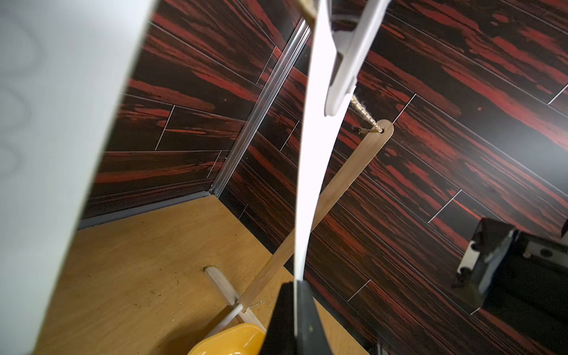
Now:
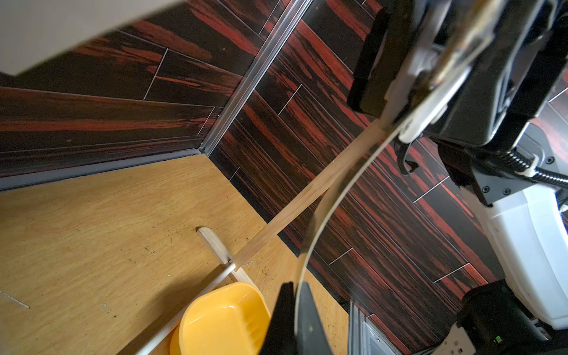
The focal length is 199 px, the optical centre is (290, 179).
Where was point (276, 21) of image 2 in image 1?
[270, 71]
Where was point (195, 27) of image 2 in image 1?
[197, 85]
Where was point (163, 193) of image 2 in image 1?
[172, 235]
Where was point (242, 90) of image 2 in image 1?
[246, 133]
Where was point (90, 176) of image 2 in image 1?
[106, 224]
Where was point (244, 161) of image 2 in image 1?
[251, 198]
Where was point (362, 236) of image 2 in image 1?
[379, 266]
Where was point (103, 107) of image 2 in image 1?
[119, 160]
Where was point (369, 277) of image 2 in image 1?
[394, 313]
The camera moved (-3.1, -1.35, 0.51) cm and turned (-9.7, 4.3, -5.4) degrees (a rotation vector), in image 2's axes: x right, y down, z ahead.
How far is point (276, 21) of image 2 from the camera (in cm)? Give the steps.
Same point in image 1: (270, 71)
Lens distortion: small, but non-square pixels can throw off triangulation
Depth ≈ 50.8 cm
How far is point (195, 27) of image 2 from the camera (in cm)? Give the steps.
Same point in image 1: (197, 85)
Lens distortion: small, but non-square pixels can throw off triangulation
Depth ≈ 35.5 cm
